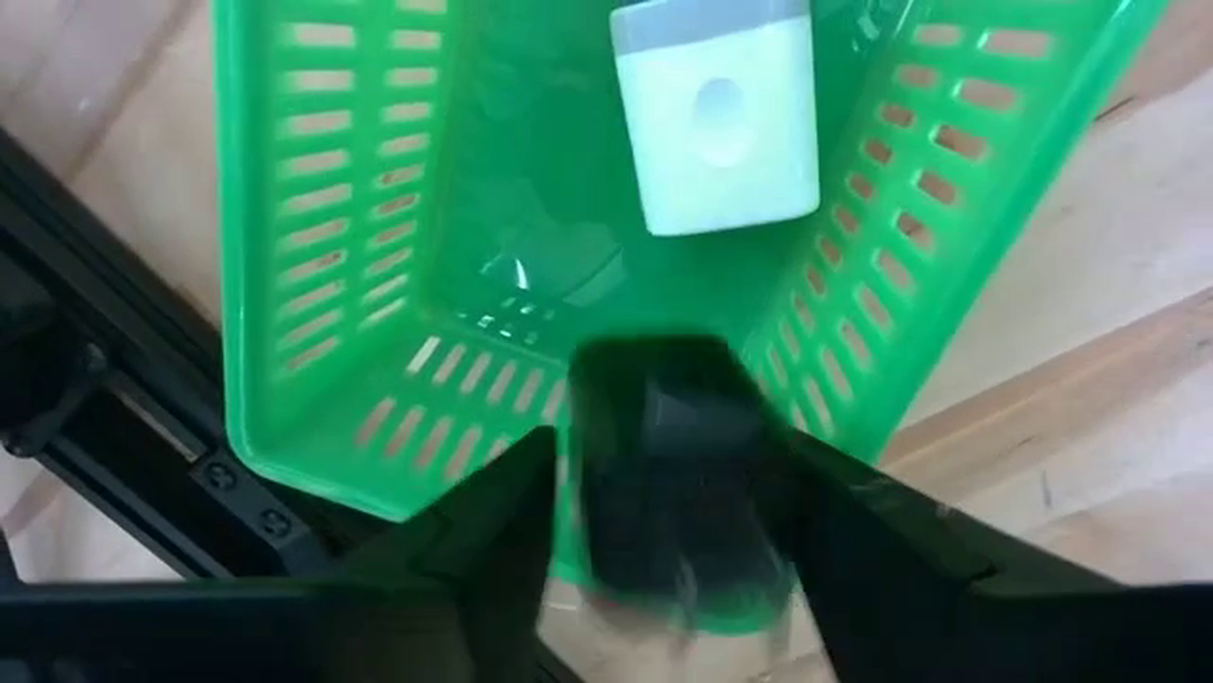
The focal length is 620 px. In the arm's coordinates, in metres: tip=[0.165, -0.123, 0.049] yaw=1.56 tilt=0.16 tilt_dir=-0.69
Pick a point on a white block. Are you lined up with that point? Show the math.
White block: pixel (717, 116)
Where the gripper would land: (668, 454)
Error right in the image ≈ 0.005 m
Error up in the image ≈ 0.054 m
Image right, in the arm's axes = (cos(yaw), sin(yaw)) = (cos(1.56), sin(1.56)) = (0.011, 1.000)
Image up, in the arm's axes = (-sin(yaw), cos(yaw)) = (-1.000, 0.011)
Move = error right · image right + error up · image up = 0.005 · (0.011, 1.000) + 0.054 · (-1.000, 0.011) = (-0.054, 0.006) m
Goal = tip + move = (0.165, -0.123) + (-0.054, 0.006) = (0.111, -0.117) m
Distance to move = √((-0.054)² + 0.006²) = 0.054 m
Lined up (within 0.02 m)? 0.054 ≥ 0.02, so no
